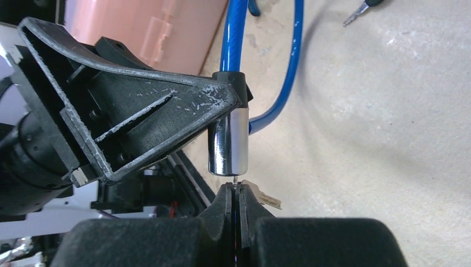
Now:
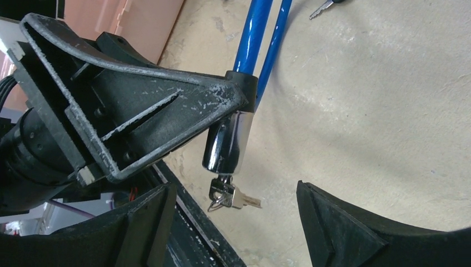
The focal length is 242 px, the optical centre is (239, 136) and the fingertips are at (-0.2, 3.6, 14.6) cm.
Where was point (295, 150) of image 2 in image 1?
[333, 163]
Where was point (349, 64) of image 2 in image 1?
[389, 68]
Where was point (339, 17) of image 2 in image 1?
[376, 20]
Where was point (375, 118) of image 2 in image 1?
[425, 125]
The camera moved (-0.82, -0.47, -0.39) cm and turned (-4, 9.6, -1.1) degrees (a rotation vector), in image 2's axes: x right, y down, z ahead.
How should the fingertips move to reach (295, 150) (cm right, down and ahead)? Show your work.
Same point in image 1: (333, 163)
Lens distortion: small
With the camera's turn undone = (333, 163) rotated by (4, -9.6, 1.1) degrees = (288, 146)
Shift in x = 288 − 295 = -7 px, too small to triangulate
Depth ≈ 29.2 cm
Right of the camera = (x − centre x) × depth ÷ focal length = (295 − 239) × 29.2 ÷ 242 = 6.8 cm
Down from the camera = (y − centre y) × depth ÷ focal length = (150 − 136) × 29.2 ÷ 242 = 1.7 cm
From the fingertips = (right, down, depth) − fingertips = (6.8, 1.7, 29.2) − (-0.2, 3.6, 14.6) = (7.0, -1.9, 14.6) cm
Would closing now pinch that exact spot? no
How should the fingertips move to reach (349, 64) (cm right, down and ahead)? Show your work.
Same point in image 1: (389, 68)
Lens distortion: small
With the camera's turn undone = (389, 68) rotated by (4, -9.6, 1.1) degrees = (341, 58)
Shift in x = 341 − 349 = -8 px, too small to triangulate
Depth ≈ 26.3 cm
Right of the camera = (x − centre x) × depth ÷ focal length = (349 − 239) × 26.3 ÷ 242 = 12.0 cm
Down from the camera = (y − centre y) × depth ÷ focal length = (64 − 136) × 26.3 ÷ 242 = -7.8 cm
From the fingertips = (right, down, depth) − fingertips = (12.0, -7.8, 26.3) − (-0.2, 3.6, 14.6) = (12.2, -11.4, 11.7) cm
Would closing now pinch that exact spot? no
